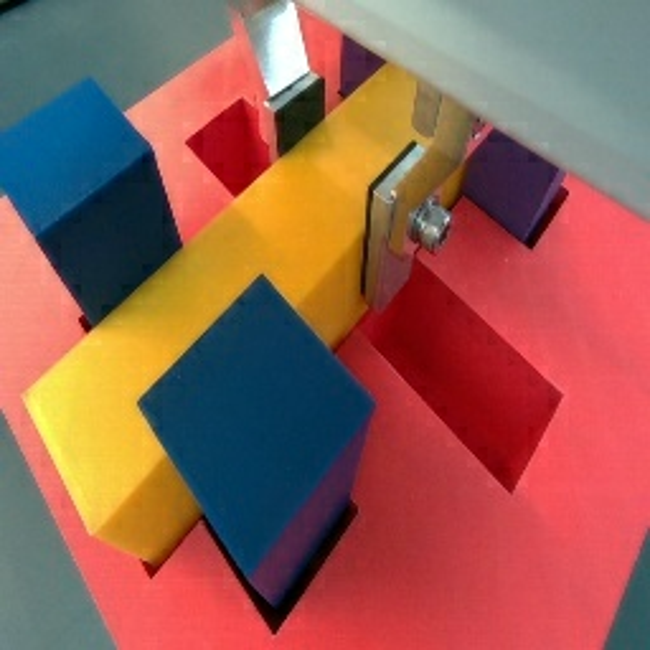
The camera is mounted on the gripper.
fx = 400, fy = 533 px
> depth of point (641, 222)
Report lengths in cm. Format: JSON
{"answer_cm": 16.0}
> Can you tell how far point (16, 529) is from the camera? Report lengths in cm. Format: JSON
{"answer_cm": 16.2}
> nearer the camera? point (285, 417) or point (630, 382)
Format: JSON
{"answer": "point (285, 417)"}
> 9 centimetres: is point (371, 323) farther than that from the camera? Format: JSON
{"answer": true}
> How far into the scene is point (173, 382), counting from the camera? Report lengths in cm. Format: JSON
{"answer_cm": 7.0}
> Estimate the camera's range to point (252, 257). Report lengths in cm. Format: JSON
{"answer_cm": 11.5}
